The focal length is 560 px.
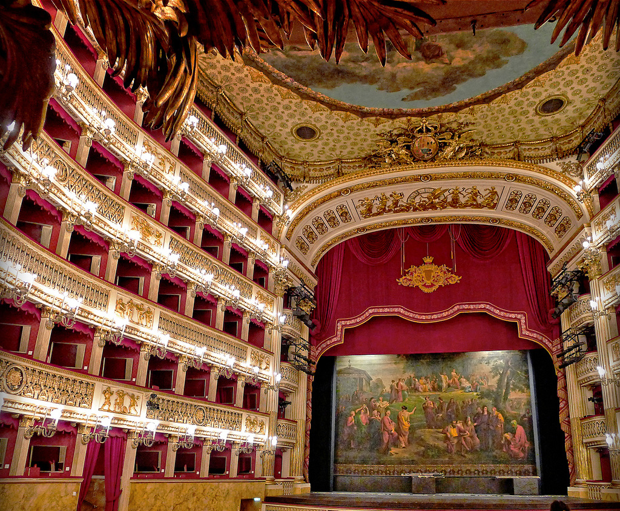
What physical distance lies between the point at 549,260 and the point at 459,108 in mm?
6748

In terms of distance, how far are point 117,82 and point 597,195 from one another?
14013 mm

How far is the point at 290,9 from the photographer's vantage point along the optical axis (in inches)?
129

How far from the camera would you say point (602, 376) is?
15047 millimetres

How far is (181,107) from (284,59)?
12288 mm

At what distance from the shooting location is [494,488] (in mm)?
18953

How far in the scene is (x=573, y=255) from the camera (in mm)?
18031

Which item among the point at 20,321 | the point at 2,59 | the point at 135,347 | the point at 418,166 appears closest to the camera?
the point at 2,59

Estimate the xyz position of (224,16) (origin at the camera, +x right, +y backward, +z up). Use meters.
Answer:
(-0.50, -3.23, 1.39)

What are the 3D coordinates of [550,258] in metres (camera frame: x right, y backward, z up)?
(8.69, -20.09, -0.10)

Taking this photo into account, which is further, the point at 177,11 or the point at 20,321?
the point at 20,321

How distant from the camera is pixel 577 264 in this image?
17.4 m

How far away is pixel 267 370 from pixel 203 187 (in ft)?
19.9

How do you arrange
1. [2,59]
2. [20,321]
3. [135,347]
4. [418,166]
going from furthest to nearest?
[418,166]
[135,347]
[20,321]
[2,59]

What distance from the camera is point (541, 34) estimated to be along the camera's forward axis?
14094 mm

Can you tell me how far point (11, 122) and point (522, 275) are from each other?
19629 mm

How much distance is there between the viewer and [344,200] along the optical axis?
67.9ft

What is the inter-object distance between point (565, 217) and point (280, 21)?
1762 centimetres

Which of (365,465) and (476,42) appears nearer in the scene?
(476,42)

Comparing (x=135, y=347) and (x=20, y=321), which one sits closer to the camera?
(x=20, y=321)

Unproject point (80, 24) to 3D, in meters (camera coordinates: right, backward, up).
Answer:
(-4.54, -11.01, 4.58)

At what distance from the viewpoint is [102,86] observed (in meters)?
12.5

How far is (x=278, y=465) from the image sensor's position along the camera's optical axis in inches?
724
